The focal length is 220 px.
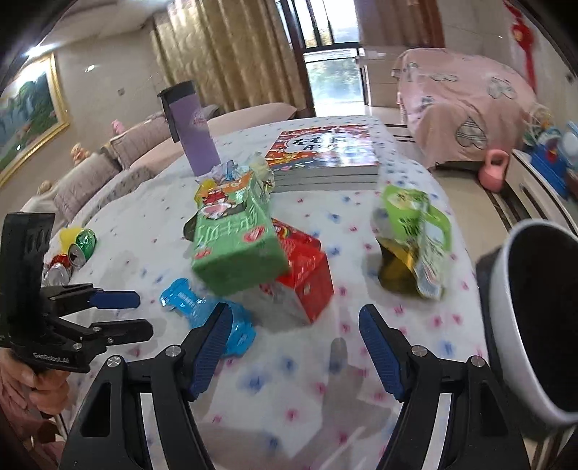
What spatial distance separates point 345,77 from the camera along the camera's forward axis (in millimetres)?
2592

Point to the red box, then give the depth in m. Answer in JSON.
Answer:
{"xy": [307, 275], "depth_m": 0.127}

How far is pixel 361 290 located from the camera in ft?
0.525

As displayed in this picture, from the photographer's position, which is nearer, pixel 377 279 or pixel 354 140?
pixel 377 279

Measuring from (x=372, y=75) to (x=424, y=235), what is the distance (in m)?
3.525

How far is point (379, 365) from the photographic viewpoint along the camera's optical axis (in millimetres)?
82

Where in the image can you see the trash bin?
(535, 318)

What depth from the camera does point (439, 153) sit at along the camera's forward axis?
963 mm

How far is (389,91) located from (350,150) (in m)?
3.346

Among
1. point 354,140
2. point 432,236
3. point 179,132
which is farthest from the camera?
point 179,132

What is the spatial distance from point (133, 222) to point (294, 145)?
0.324 metres

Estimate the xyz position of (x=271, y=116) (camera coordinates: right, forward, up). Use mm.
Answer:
(-173, 1503, 1013)

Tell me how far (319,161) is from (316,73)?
3.556m

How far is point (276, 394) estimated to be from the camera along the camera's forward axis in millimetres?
118

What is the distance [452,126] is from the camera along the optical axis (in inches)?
32.82

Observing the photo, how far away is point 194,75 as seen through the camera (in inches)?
68.10

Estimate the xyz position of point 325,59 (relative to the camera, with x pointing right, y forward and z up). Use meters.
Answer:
(0.483, 2.448, 2.870)

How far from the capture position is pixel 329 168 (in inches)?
9.93

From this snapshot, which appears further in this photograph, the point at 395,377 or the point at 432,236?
the point at 432,236
